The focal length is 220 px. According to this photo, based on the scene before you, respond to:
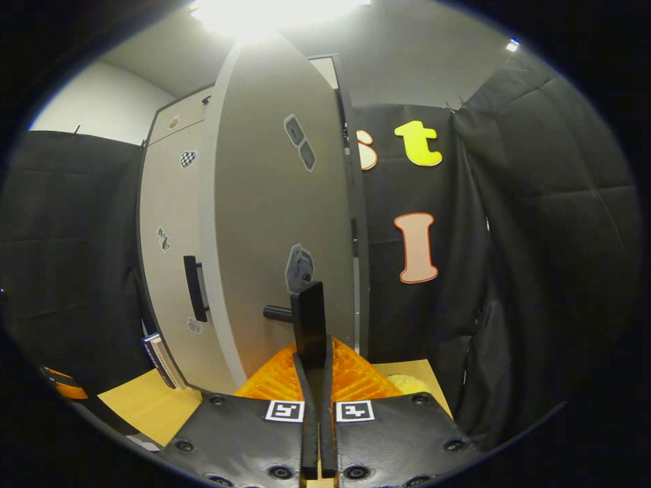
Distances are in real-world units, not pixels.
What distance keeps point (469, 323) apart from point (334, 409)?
3.401 feet

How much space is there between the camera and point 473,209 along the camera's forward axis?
794mm

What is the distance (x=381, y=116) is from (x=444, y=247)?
74.9 centimetres

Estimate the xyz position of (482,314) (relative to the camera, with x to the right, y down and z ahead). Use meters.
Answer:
(0.712, 0.350, 0.749)

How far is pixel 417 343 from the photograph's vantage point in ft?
2.771

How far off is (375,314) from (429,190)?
2.098ft

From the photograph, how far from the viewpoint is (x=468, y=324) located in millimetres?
784

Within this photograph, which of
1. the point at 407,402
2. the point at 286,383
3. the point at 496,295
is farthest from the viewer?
the point at 496,295

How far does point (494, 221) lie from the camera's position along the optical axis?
68.2 centimetres

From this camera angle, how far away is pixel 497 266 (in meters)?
0.691

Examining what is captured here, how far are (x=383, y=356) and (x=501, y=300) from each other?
1.968 feet

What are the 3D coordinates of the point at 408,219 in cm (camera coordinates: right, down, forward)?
(33.9, -11.2, 83.8)

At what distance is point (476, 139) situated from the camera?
2.196 feet

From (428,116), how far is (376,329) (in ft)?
3.900

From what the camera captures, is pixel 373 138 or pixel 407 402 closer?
pixel 407 402

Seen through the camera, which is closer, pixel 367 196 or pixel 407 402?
pixel 407 402

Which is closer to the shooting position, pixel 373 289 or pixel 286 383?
pixel 286 383

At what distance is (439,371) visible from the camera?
80.1cm

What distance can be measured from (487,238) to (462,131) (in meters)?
0.580

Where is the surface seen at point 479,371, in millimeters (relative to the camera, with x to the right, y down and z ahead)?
(675, 614, 609)

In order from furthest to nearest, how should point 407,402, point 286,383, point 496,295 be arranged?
point 496,295 → point 286,383 → point 407,402

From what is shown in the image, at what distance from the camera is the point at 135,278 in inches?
29.55

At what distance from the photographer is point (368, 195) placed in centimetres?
85.1
